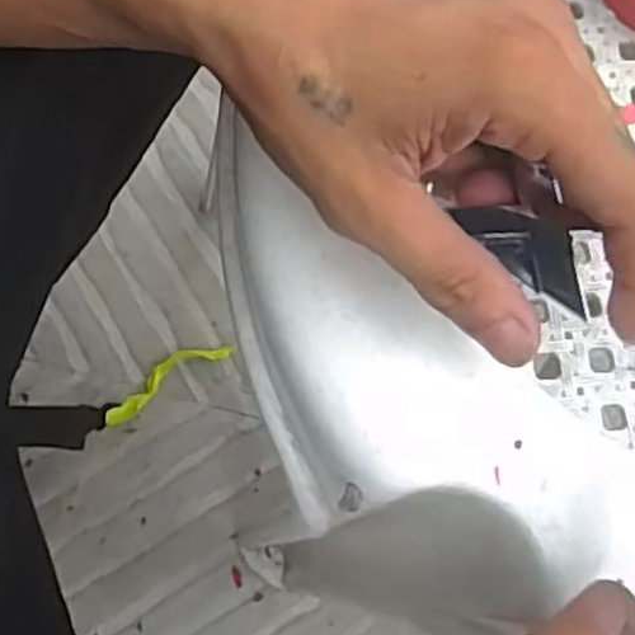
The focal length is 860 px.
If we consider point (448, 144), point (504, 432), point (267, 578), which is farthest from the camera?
point (267, 578)

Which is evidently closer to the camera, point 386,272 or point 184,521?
point 386,272

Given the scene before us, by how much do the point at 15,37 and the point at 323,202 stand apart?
11.2 cm

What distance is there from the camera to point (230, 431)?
2.214ft

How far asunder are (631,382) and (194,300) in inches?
18.47

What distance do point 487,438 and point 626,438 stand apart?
4.0 cm

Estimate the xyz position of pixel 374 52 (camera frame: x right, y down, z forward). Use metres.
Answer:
(0.013, -0.062, 0.196)

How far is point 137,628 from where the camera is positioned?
646mm

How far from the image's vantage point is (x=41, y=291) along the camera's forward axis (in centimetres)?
36.5

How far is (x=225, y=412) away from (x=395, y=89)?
50.5 cm

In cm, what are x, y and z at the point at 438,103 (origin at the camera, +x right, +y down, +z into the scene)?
(2.8, -4.9, 19.5)

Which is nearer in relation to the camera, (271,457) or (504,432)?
(504,432)

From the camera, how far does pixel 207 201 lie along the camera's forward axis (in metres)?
0.700

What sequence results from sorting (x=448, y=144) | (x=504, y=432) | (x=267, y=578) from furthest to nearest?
1. (x=267, y=578)
2. (x=504, y=432)
3. (x=448, y=144)

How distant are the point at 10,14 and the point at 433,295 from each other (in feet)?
0.469

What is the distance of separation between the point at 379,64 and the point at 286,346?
95mm

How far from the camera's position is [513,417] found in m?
0.253

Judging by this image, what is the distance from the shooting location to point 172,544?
25.90 inches

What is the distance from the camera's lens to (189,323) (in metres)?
0.684

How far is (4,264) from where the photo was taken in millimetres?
352

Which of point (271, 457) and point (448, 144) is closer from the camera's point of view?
point (448, 144)

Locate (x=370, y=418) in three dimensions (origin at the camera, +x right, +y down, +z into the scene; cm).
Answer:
(1.4, 2.8, 25.2)

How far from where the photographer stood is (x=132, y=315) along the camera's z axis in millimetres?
681
